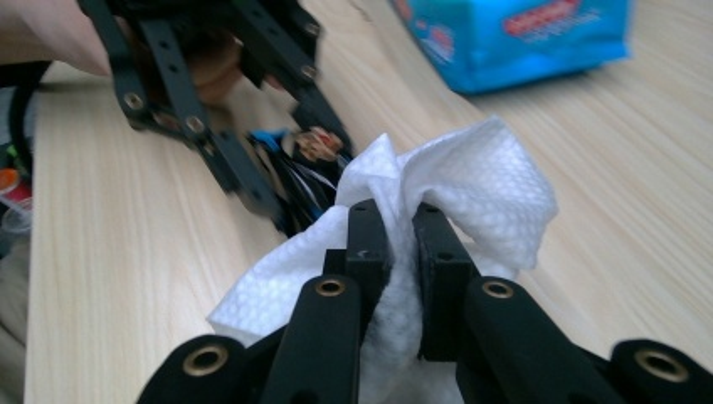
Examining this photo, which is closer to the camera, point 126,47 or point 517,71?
point 126,47

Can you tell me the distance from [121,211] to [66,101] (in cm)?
12.5

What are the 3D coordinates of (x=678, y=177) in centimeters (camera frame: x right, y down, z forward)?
(18.7, -1.4, 21.0)

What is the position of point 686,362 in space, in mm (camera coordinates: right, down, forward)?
(47, 23, 52)

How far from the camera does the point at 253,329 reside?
0.091 meters

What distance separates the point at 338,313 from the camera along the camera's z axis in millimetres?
61

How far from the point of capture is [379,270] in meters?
0.072

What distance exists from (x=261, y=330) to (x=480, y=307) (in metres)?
0.055

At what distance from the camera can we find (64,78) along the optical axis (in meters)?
0.284

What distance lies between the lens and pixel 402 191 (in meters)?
0.092

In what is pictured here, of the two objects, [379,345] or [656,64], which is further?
[656,64]

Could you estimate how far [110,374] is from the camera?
0.526ft

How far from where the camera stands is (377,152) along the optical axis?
9.4 centimetres

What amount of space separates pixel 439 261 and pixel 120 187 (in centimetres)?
21.9

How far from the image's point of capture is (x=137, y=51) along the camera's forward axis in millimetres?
150

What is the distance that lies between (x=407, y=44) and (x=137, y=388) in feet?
0.928

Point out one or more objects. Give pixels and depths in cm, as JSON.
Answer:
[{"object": "white wipe", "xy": [470, 194], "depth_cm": 10.0}]

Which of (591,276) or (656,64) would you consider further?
(656,64)
